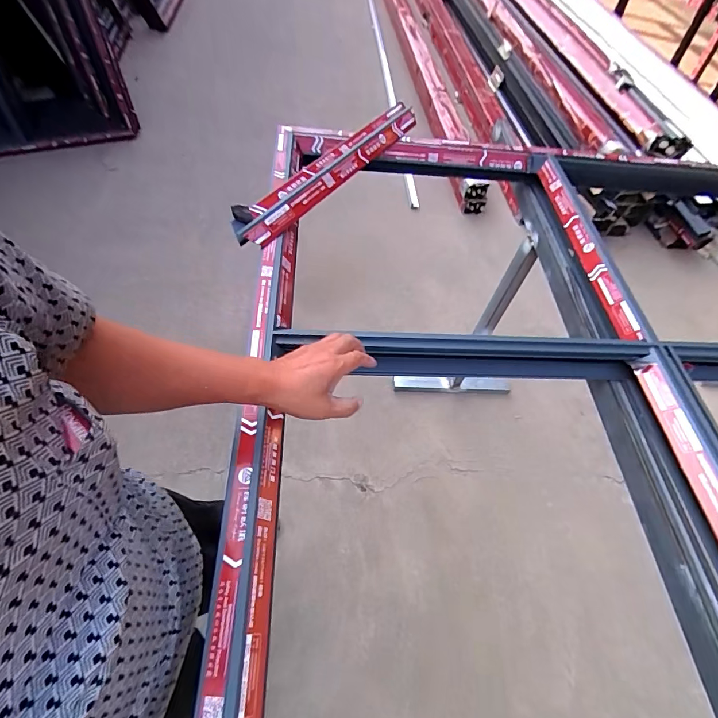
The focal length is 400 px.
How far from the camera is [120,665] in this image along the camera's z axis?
29.4cm

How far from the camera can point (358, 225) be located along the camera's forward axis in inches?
75.83

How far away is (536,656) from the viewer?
3.847ft

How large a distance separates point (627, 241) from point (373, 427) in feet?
5.806

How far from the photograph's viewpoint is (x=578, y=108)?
2185mm

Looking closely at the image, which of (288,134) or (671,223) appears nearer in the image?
(288,134)

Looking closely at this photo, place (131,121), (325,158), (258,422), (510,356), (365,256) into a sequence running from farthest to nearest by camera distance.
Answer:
1. (131,121)
2. (365,256)
3. (325,158)
4. (510,356)
5. (258,422)

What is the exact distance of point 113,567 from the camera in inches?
11.71

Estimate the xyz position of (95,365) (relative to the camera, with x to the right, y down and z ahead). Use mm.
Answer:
(-267, 6, 406)

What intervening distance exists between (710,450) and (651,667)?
3.296 feet

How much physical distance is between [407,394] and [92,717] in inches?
54.11

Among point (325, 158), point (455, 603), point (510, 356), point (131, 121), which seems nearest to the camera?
point (510, 356)

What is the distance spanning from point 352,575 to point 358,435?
45.7 cm

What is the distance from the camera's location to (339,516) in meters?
1.344

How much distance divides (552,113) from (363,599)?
2.708 metres

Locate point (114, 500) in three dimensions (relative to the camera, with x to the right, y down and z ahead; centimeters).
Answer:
(-18.1, 10.4, 29.7)

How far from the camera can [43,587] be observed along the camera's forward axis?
0.752 feet

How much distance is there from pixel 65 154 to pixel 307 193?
2077 mm

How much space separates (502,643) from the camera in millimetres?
1181

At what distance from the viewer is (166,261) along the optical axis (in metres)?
2.107

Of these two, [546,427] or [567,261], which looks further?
[546,427]

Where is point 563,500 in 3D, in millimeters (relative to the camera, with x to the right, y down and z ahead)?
(738, 510, 1445)

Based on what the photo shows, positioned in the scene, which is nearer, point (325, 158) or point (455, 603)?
point (325, 158)
